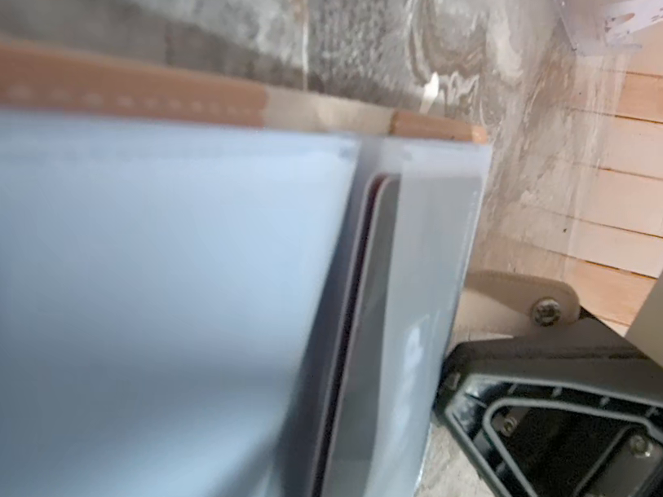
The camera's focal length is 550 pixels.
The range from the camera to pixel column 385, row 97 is 105 mm.
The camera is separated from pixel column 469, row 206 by 130 mm.
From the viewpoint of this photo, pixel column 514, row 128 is 204 mm away.
